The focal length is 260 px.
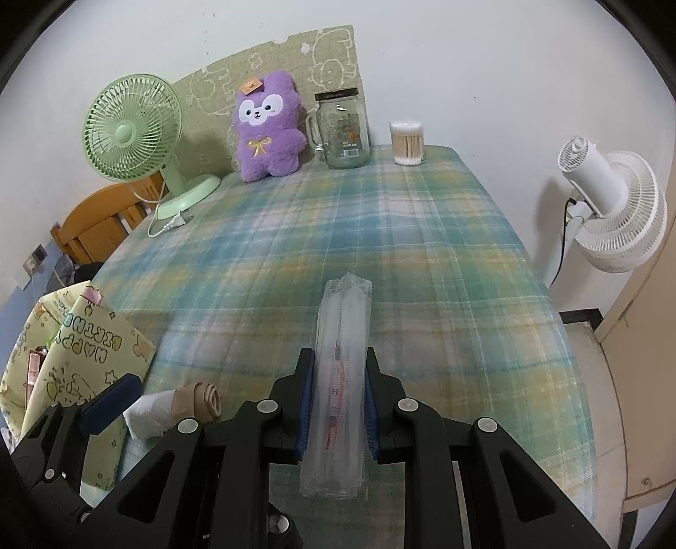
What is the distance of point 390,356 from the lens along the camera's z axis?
0.168 metres

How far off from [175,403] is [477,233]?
312 millimetres

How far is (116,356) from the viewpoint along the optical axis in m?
0.153

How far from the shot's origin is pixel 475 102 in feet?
1.197

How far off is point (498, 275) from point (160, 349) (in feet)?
1.050

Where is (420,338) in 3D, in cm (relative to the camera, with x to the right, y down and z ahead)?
(5.9, 3.3, 17.3)

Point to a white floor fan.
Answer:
(612, 207)

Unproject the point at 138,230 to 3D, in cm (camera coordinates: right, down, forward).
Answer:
(-44.7, -13.6, 45.3)

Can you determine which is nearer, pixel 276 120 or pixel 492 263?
pixel 492 263

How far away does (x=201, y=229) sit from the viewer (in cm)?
35.7

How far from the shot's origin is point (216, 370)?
0.596ft

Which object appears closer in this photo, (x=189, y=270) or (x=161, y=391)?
(x=161, y=391)

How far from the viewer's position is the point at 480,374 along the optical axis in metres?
0.144

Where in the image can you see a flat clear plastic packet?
[342, 372]

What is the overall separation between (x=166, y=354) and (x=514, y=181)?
714 millimetres

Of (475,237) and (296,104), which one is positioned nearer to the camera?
(475,237)

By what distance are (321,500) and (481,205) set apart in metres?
0.335

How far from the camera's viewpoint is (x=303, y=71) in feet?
1.218

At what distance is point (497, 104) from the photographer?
0.353 m
